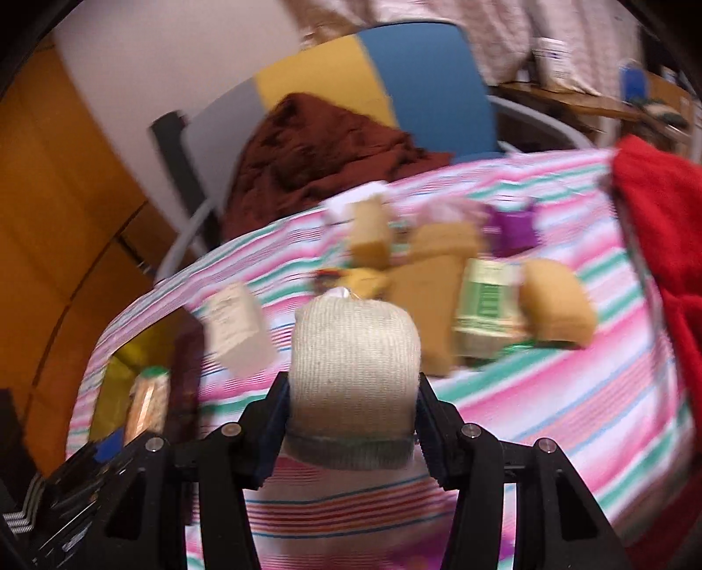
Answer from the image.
**Suppose you skip the purple pouch except when it is nearer the camera than the rolled beige sock at (353, 377). Do you skip the purple pouch?
[a] no
[b] yes**
[b] yes

**Sweeping sideways from the photo's centre, which direction gets you to the edge without ever passing the green-and-white carton at (483, 303), left or right?
[a] right
[b] left**
[b] left

**If I tell you to grab whichever is farther left in the image, which do you take, the purple pouch or the rolled beige sock at (353, 377)?
[a] the purple pouch
[b] the rolled beige sock**
[b] the rolled beige sock

**Using only one horizontal arrow key, which one, right or left, walks a crosshair from the rolled beige sock at (353, 377) onto the purple pouch?
[a] right
[b] left**
[a] right

**A laser rangefinder at the camera fires one pulse that strikes both the rolled beige sock at (353, 377) and the cracker pack. Does the reflection off the rolled beige sock at (353, 377) come back earlier?
[a] no
[b] yes**
[b] yes

